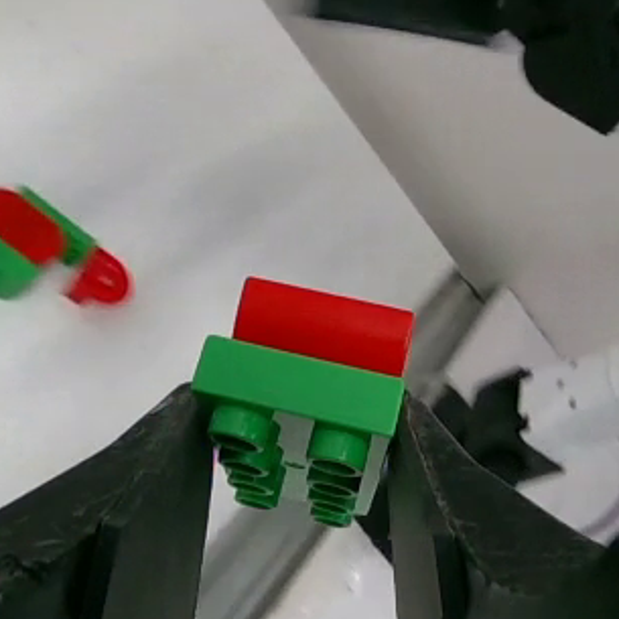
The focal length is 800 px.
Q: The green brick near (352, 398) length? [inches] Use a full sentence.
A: The longest visible dimension of the green brick near (352, 398) is 1.3 inches.
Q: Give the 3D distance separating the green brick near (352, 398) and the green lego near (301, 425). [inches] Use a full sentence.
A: The green brick near (352, 398) and the green lego near (301, 425) are 0.4 inches apart.
